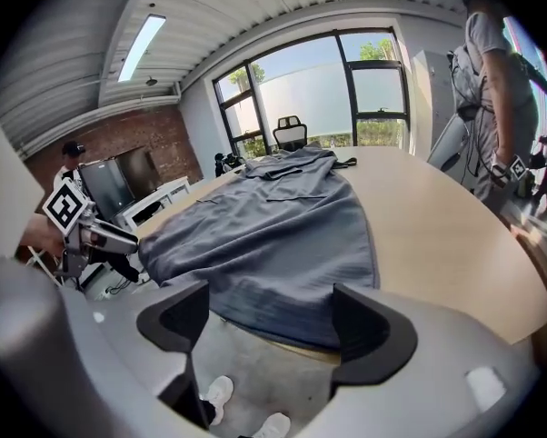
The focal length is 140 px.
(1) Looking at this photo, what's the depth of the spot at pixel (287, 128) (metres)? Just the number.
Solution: 1.73
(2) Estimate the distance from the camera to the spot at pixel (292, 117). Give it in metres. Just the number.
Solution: 1.66
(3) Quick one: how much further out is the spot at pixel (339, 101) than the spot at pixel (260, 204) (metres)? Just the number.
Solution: 1.32
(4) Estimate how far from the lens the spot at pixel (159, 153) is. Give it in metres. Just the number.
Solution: 2.23
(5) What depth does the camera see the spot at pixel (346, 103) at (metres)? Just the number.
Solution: 1.57
